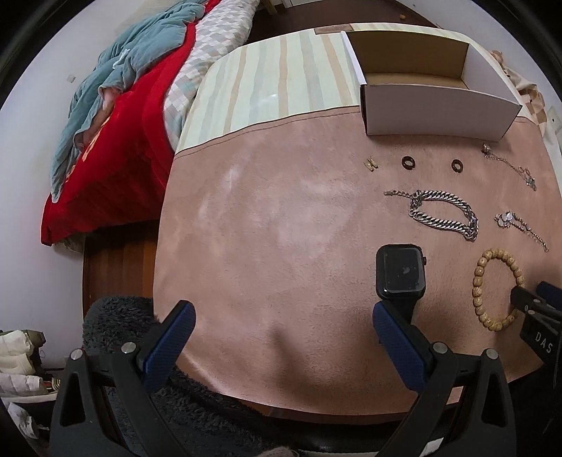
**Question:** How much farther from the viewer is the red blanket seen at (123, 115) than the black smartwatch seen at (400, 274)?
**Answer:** 20.8 cm.

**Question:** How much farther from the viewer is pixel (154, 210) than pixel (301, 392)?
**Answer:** 38.4 cm.

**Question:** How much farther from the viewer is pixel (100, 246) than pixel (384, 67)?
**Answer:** 94.9 cm.

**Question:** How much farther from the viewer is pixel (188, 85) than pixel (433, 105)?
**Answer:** 18.6 cm.

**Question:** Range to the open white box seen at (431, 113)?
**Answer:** 14.0 cm.

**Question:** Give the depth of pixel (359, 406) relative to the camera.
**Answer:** 14.4 cm.

